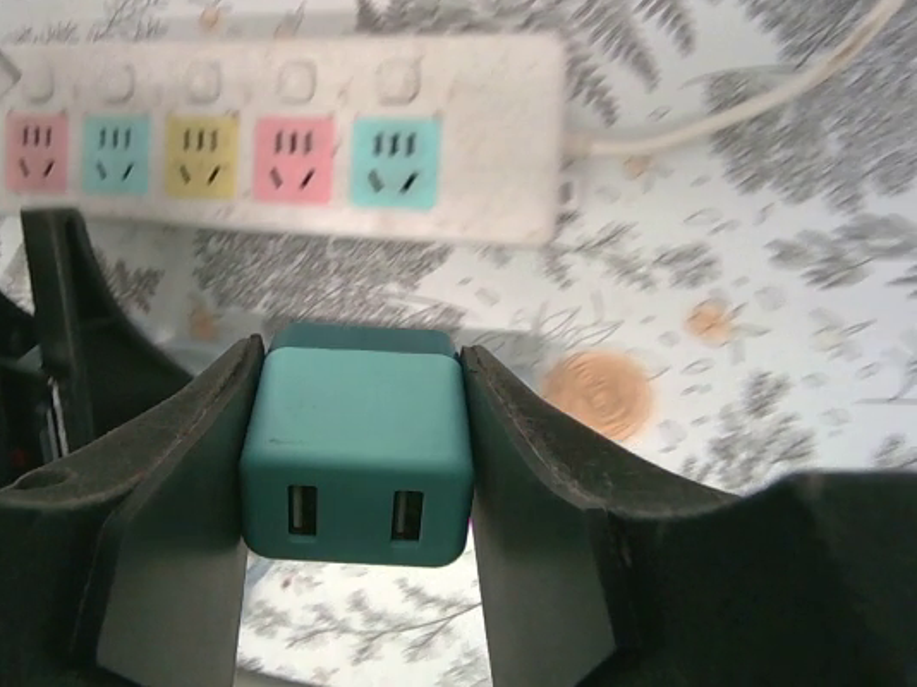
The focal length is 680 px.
**Question:** For a two-finger grasp, how wide is the plug? No need to be exact.
**Answer:** Width-wise, the plug comes in at 4 cm.

**Question:** Is it the plug or the white power strip that's closer to the camera?
**Answer:** Between the plug and the white power strip, the one closer to the camera is the plug.

